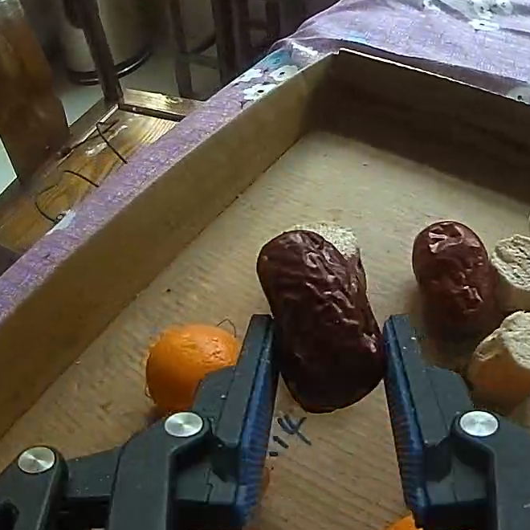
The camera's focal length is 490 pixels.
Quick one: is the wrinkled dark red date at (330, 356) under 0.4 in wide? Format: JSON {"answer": false}
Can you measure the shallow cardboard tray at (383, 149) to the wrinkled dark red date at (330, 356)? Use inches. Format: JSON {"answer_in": 7}
